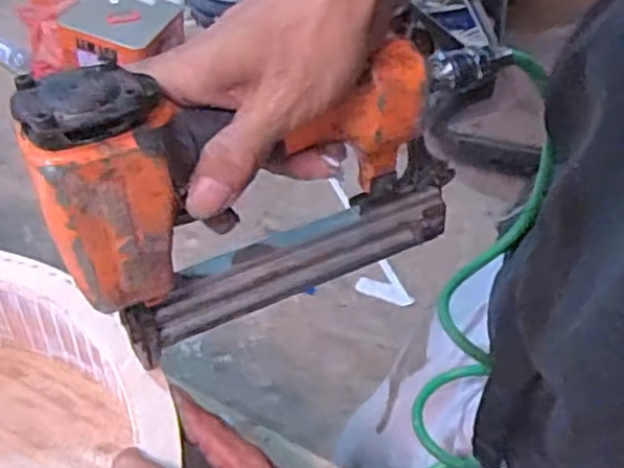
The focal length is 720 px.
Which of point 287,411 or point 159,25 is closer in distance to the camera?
point 287,411

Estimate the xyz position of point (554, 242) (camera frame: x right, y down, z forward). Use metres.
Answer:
(0.128, 0.005, 0.381)

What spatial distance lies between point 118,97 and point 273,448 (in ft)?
0.944

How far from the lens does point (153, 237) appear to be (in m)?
0.330

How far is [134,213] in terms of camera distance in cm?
31.7

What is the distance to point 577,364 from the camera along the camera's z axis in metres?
0.337

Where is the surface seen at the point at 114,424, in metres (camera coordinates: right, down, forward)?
(-0.133, 0.129, 0.489)

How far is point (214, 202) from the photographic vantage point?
0.330m

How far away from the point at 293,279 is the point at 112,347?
11.2 cm

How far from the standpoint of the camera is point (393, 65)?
0.360 meters

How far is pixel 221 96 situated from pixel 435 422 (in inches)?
16.69

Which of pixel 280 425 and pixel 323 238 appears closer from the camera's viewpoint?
pixel 323 238

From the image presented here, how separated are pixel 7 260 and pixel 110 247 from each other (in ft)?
0.520

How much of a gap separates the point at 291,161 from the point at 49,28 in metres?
1.829

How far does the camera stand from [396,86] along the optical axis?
362 millimetres

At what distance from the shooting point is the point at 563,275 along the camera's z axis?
35.8 cm

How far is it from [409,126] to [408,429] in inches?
17.54

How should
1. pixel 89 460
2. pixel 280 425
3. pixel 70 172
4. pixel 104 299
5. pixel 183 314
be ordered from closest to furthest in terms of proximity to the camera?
1. pixel 70 172
2. pixel 104 299
3. pixel 183 314
4. pixel 89 460
5. pixel 280 425

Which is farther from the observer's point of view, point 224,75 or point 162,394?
point 162,394

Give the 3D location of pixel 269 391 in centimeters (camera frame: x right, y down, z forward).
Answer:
(-8.2, 30.0, 138.3)

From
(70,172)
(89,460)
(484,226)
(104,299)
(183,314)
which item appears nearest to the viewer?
(70,172)

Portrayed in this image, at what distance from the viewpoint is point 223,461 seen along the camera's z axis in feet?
1.278

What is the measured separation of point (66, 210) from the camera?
30.3 cm
